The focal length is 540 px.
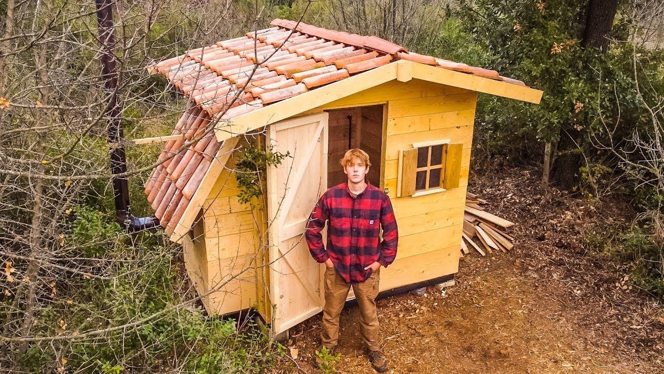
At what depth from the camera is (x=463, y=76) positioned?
5715 millimetres

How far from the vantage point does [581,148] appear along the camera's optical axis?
8.16 meters

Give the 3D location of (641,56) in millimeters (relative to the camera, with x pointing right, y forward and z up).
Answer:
(4587, 7965, 1926)

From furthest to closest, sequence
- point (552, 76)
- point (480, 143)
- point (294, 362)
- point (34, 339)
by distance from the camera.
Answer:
point (480, 143) > point (552, 76) > point (294, 362) > point (34, 339)

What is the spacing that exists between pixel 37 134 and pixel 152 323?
107 inches

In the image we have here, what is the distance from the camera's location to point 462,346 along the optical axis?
6055 millimetres

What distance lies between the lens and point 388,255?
5422 millimetres

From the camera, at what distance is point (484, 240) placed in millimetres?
8125

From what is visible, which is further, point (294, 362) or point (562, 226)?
point (562, 226)

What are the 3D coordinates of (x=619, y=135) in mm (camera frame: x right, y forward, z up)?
(4441, 8297, 797)

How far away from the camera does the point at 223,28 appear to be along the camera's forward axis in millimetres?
12008

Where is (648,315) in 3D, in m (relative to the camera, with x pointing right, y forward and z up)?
(3.79, 6.43, -1.54)

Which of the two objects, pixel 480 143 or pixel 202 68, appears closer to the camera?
pixel 202 68

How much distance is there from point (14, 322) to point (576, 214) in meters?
7.46

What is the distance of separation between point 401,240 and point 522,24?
13.3 feet

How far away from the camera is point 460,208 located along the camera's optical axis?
6812 mm

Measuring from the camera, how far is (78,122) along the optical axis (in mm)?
4691

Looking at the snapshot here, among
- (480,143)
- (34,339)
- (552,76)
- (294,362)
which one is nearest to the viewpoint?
(34,339)

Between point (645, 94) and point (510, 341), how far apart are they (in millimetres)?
4424

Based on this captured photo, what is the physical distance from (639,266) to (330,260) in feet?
14.0

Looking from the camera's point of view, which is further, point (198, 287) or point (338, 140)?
point (338, 140)

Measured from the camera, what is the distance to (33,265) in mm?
4535

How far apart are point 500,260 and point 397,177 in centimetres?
270
